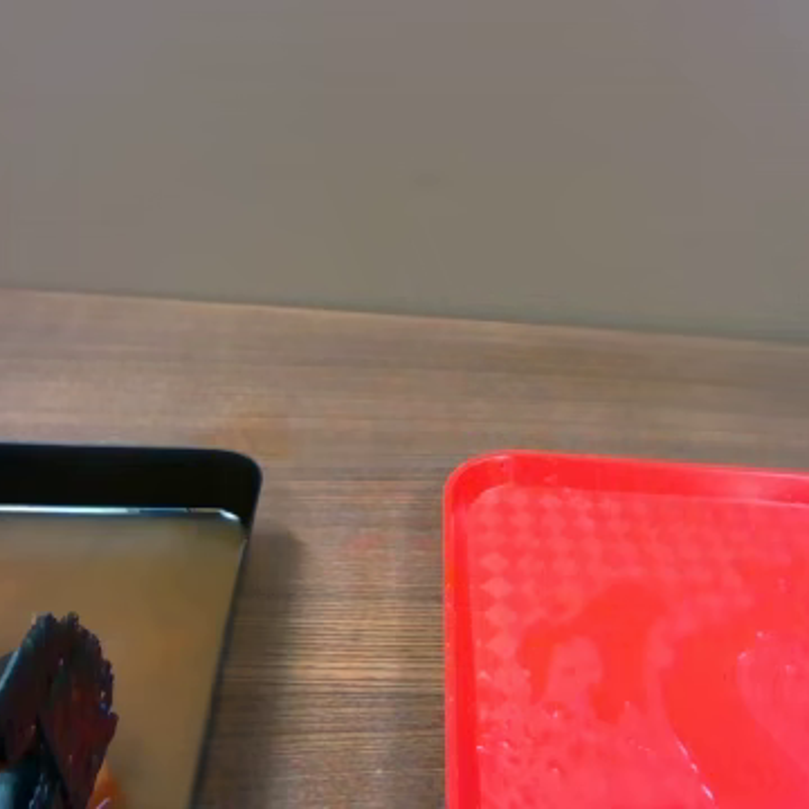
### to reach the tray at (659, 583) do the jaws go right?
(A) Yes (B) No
(A) Yes

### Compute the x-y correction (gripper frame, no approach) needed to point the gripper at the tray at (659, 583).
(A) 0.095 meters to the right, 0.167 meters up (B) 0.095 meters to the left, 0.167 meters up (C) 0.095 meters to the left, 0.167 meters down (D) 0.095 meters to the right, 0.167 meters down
(D) 0.095 meters to the right, 0.167 meters down

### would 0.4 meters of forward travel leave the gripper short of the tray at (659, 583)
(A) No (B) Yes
(A) No

